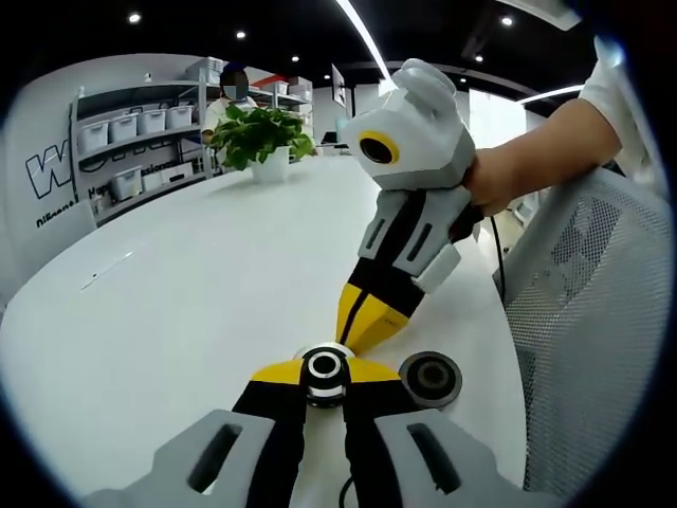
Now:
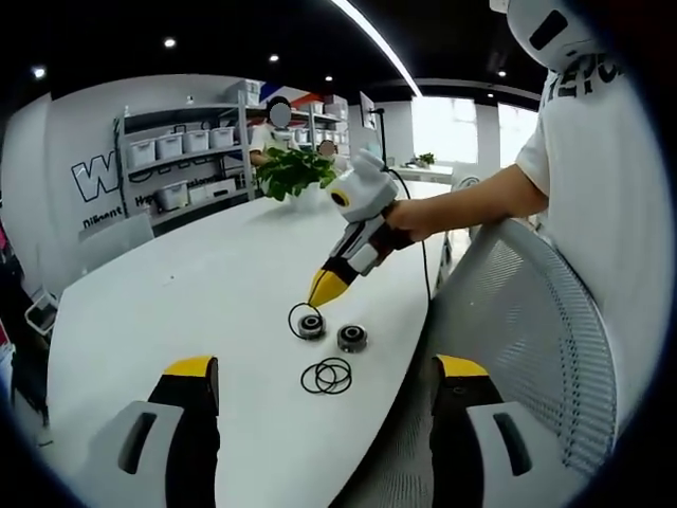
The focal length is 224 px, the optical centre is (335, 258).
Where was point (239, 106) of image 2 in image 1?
[200, 83]
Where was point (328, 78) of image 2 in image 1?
[295, 59]
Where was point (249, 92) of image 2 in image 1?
[211, 70]
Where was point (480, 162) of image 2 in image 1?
hidden
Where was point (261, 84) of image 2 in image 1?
[224, 63]
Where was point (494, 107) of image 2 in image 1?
[465, 92]
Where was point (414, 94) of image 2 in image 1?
[382, 77]
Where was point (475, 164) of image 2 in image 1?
hidden
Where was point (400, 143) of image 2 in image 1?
hidden
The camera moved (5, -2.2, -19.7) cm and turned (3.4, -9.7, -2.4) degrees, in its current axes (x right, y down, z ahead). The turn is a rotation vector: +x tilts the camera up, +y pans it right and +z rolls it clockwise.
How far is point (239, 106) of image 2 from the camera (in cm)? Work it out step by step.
Same point in image 1: (200, 83)
Lens distortion: too large to triangulate
Estimated depth ≈ 205.2 cm
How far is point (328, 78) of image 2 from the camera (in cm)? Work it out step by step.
Same point in image 1: (295, 59)
Lens distortion: too large to triangulate
Estimated depth ≈ 357.9 cm
